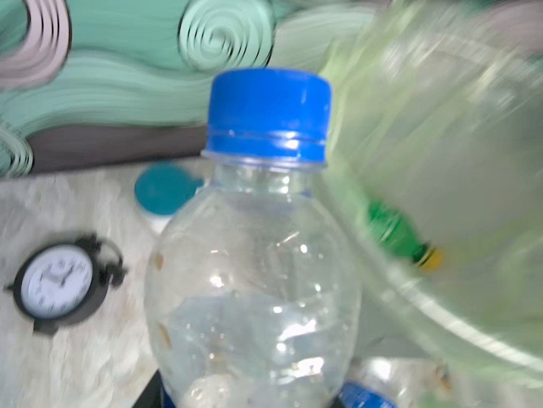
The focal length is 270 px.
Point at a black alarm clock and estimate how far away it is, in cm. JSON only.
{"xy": [61, 285], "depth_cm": 36.5}
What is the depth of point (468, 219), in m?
0.306
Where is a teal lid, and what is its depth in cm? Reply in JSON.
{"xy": [166, 186], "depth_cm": 38.4}
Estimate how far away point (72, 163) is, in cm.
49.0
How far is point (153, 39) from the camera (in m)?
0.359
